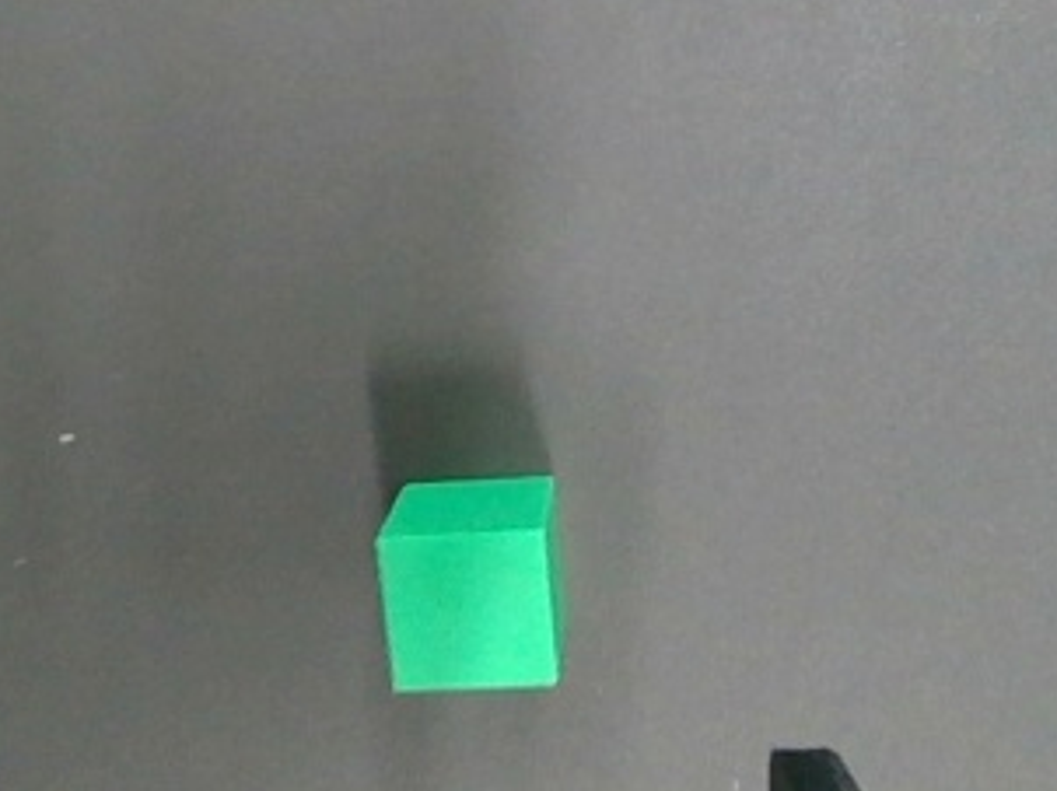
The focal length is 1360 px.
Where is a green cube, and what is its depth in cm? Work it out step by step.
Position in the image: (467, 547)
Edges: (467, 482), (474, 688)
Apparent size = sqrt((474 - 467)^2 + (688 - 482)^2) = 206 px
Physical size ≈ 4.5 cm
Depth = focal length * physical size / apparent size = 1360 * 4.5 / 206 = 29.7 cm
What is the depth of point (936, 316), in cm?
29.2
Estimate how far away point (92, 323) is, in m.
0.315
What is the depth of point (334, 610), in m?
0.324
